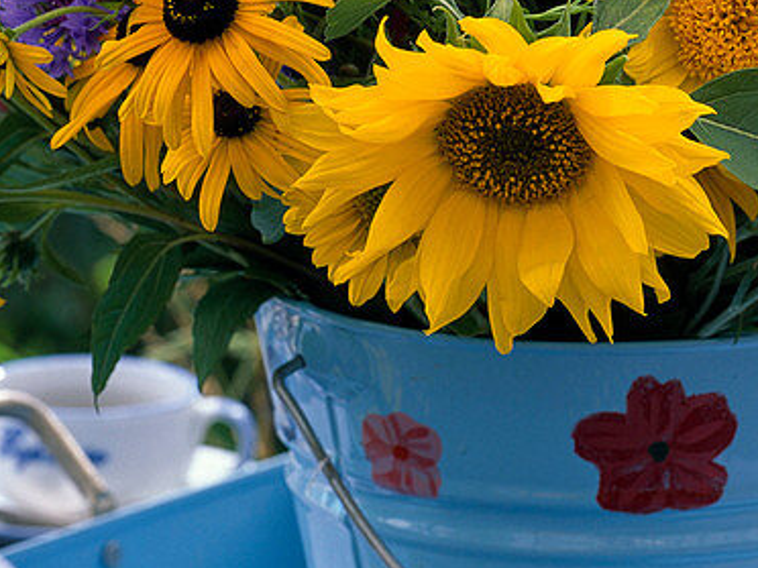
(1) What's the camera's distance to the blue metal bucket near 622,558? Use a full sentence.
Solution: From the viewpoint of this photo, the blue metal bucket near 622,558 is 104.8 centimeters away.
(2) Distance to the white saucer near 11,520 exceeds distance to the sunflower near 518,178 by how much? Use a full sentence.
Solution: Seen from the camera, the white saucer near 11,520 lies further off than the sunflower near 518,178 by about 56.3 centimeters.
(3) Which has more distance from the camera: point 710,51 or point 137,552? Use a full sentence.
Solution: Of point 137,552 and point 710,51, the camera is farther from point 137,552.
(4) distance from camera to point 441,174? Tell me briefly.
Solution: In camera coordinates, point 441,174 has a depth of 94.8 centimeters.
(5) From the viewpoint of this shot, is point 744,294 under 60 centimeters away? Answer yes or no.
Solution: no
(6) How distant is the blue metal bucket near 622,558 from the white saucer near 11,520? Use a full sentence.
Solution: The blue metal bucket near 622,558 lies at a distance from the white saucer near 11,520 of about 51.8 centimeters.
